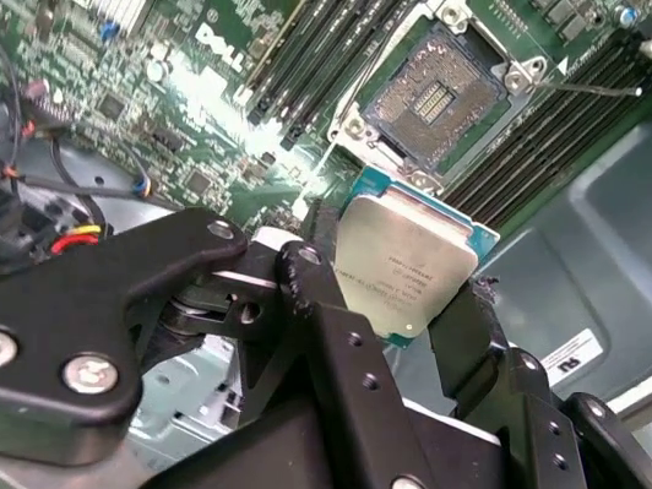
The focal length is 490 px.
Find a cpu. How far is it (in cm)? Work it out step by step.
Location: (407, 264)
Opposite edges: (337, 228), (455, 293)
Apparent span = √((455 − 337)² + (293 − 228)²) = 135 px
Real span ≈ 4.2 cm
Distance = focal length × real span ÷ apparent span = 490 × 4.2 ÷ 135 = 15.2 cm
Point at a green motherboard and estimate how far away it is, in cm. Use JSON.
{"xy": [191, 110], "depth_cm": 26.1}
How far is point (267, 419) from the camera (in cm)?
7.2
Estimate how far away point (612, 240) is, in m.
0.231
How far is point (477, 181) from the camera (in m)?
0.276
